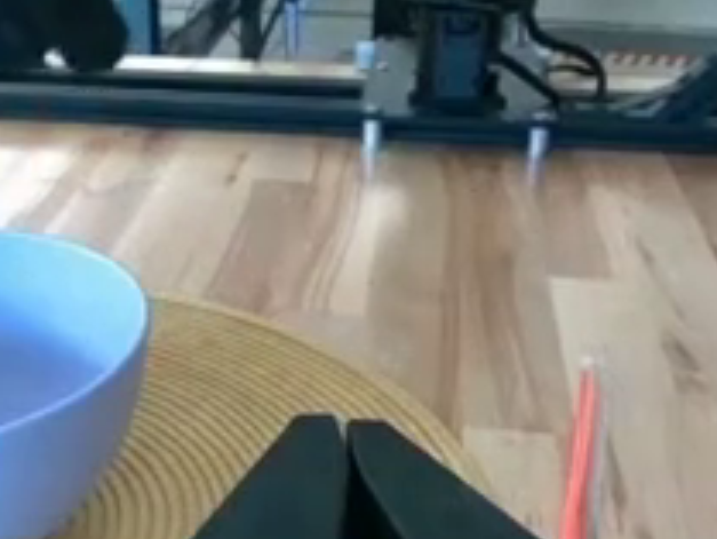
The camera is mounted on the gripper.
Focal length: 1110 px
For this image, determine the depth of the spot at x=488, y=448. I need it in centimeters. I'd estimate 42.4 centimeters.
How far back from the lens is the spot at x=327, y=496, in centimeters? 8.5 centimeters, roughly.
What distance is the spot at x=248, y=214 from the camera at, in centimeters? That's 62.7 centimeters.
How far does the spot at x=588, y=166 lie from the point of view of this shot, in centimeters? The depth is 71.5 centimeters.
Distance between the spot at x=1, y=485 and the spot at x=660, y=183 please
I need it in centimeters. Best guess: 50.0 centimeters.
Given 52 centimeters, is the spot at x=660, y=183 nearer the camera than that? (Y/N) N
